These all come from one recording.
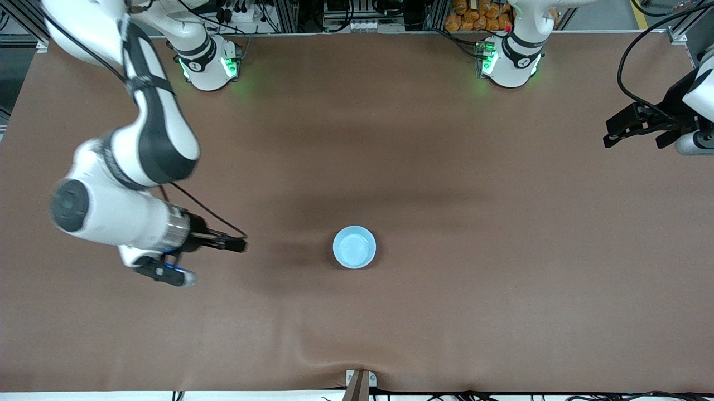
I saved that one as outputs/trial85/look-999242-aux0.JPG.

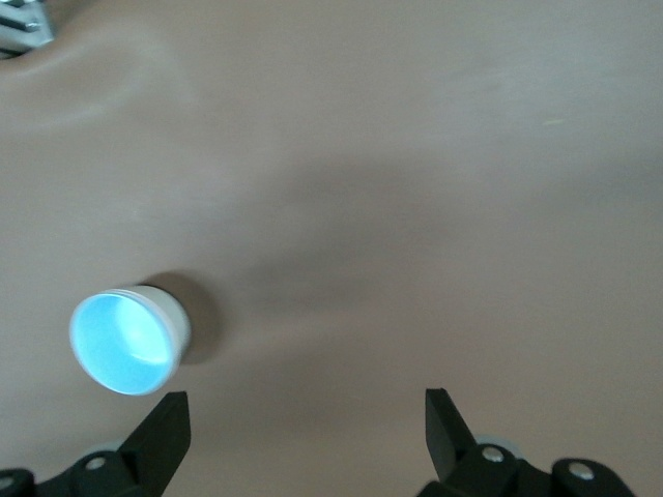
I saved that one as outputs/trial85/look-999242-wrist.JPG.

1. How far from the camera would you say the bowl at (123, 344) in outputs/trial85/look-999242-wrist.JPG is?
~0.474 meters.
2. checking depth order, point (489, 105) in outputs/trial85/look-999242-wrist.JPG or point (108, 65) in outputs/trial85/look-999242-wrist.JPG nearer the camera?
Point (489, 105) in outputs/trial85/look-999242-wrist.JPG.
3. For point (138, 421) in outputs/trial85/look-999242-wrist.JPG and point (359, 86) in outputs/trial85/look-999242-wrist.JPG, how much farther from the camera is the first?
~0.159 meters.
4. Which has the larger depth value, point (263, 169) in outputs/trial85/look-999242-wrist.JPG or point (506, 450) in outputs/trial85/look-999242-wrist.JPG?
Point (263, 169) in outputs/trial85/look-999242-wrist.JPG.
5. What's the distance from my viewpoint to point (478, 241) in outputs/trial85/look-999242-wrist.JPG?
~0.387 meters.
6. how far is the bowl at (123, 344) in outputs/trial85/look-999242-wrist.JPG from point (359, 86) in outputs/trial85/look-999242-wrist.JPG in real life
~0.395 meters.
